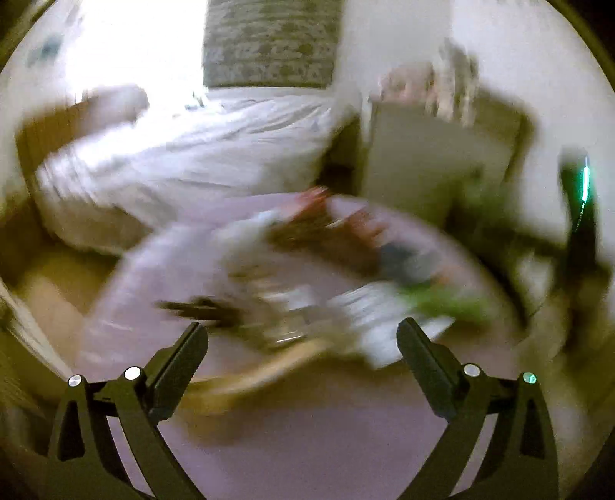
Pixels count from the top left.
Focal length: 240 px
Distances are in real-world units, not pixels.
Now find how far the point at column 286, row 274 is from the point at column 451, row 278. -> They're about 24.7 cm apart.
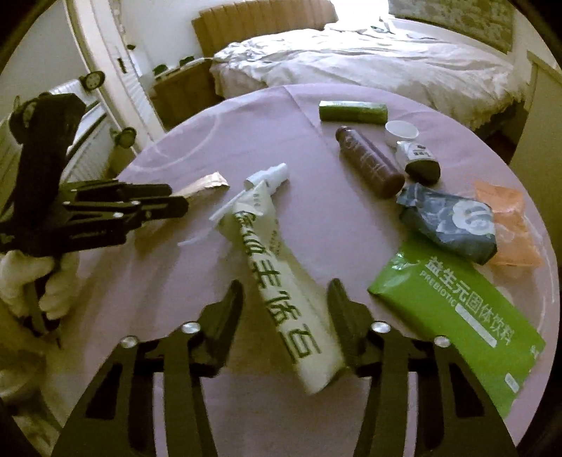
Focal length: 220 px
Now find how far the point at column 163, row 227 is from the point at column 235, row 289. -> They're about 11.9 cm apart.
